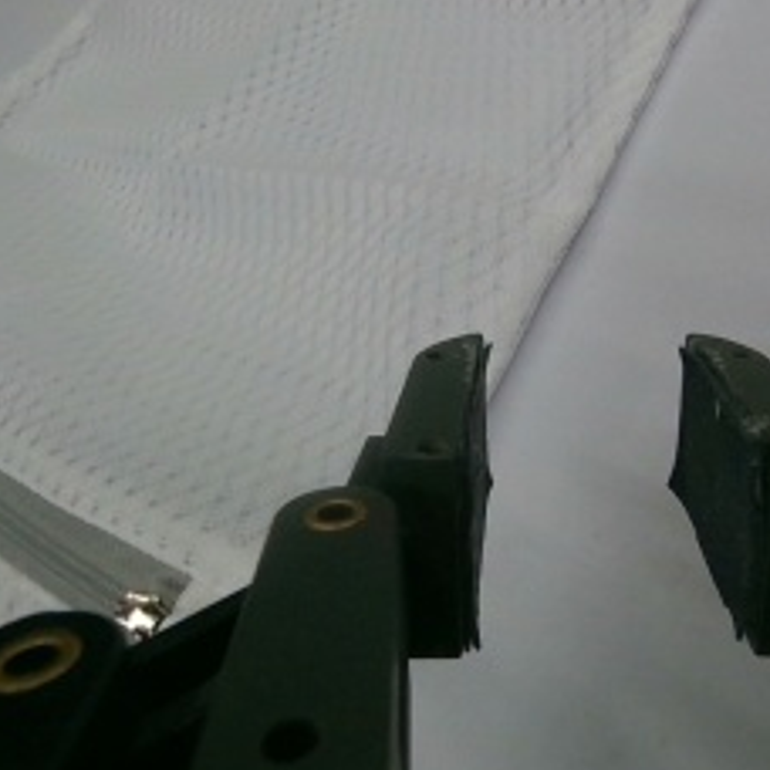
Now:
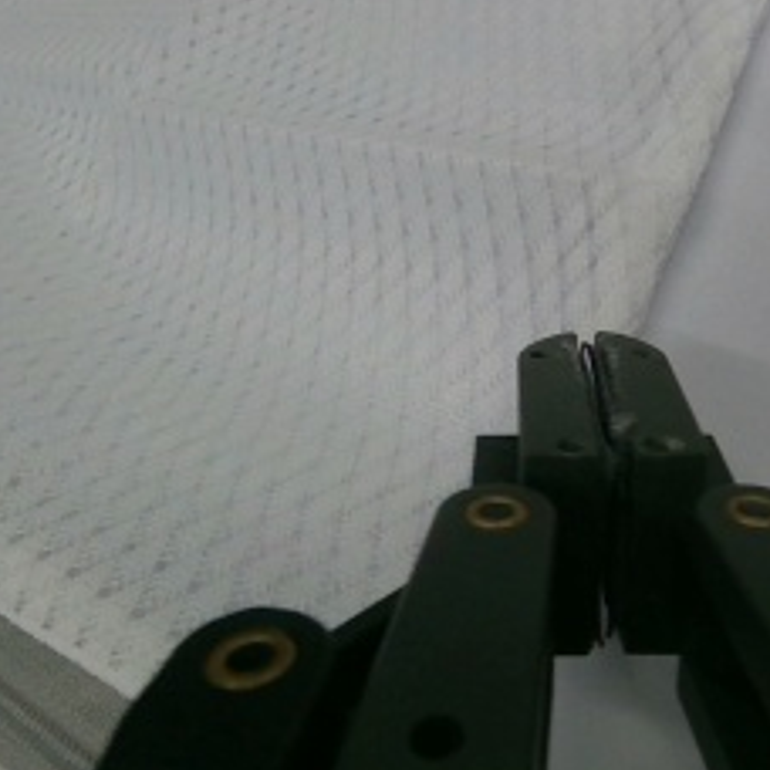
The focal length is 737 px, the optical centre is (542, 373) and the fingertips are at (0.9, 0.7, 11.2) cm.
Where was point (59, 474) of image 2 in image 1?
[106, 422]
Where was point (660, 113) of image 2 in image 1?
[563, 168]
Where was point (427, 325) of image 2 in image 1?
[382, 322]
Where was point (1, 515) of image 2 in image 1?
[62, 447]
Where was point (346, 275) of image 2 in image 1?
[327, 288]
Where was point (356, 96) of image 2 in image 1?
[347, 153]
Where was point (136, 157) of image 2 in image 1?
[176, 200]
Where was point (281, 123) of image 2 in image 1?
[289, 178]
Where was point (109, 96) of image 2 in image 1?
[157, 157]
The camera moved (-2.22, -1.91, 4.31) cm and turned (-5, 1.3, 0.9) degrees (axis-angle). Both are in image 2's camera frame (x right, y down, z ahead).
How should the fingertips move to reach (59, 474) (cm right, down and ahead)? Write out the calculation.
Match in image 1: (106, 422)
Lens distortion: small
With the camera's turn undone = (106, 422) rotated by (5, -1.3, -0.9) degrees = (85, 365)
Shift in y = 365 − 474 = -109 px
Pixels from centre = 365 − 373 = -8 px
Depth = (focal length × move down − pixels from centre × move ahead) / shift = (737 × (-1.91) − (-8) × 4.31) / (-109) = (-1407.67 − (-34.48)) / (-109) = -1373.19 / (-109) = 12.6 cm
Right of the camera = (x − centre x) × depth / focal length = (59 − 542) × 12.6 / 737 = -8.3 cm
Down from the camera = (y − centre y) × depth / focal length = (474 − 373) × 12.6 / 737 = 1.7 cm
From the fingertips = (right, down, depth) − fingertips = (-8.3, 1.7, 12.6) − (0.9, 0.7, 11.2) = (-9.2, 1.0, 1.4) cm
Would closing now pinch that exact spot? no
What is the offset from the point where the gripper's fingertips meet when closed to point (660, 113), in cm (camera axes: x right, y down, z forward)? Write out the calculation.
Match in image 1: (563, 168)
Lens distortion: small
With the camera's turn undone = (563, 168) rotated by (5, -1.3, -0.9) degrees = (543, 97)
Shift in x = 543 − 660 = -117 px
Pixels from centre = 543 − 542 = 1 px
Depth = (focal length × move right − pixels from centre × move ahead) / shift = (737 × (-2.22) − 1 × 4.31) / (-117) = (-1636.14 − 4.31) / (-117) = -1640.45 / (-117) = 14.0 cm
Right of the camera = (x − centre x) × depth / focal length = (660 − 542) × 14.0 / 737 = 2.2 cm
Down from the camera = (y − centre y) × depth / focal length = (113 − 373) × 14.0 / 737 = -4.9 cm
From the fingertips = (right, down, depth) − fingertips = (2.2, -4.9, 14.0) − (0.9, 0.7, 11.2) = (1.3, -5.6, 2.8) cm
Would closing now pinch that exact spot? no
